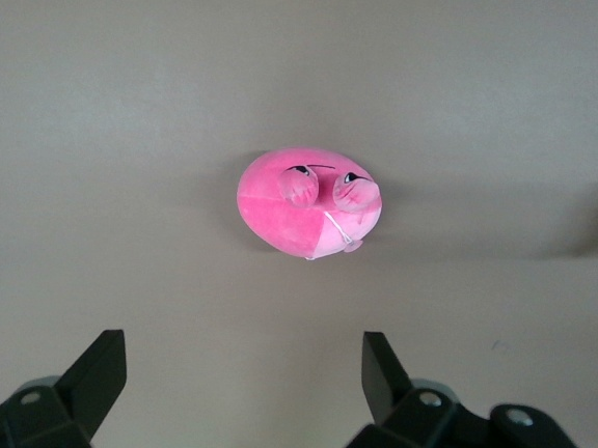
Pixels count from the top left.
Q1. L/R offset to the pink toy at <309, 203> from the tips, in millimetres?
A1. right 53 mm

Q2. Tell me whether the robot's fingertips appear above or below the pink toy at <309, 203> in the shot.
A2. below

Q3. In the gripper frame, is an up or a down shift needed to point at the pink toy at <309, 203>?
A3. up

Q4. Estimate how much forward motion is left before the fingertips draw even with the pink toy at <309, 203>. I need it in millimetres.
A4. 270 mm

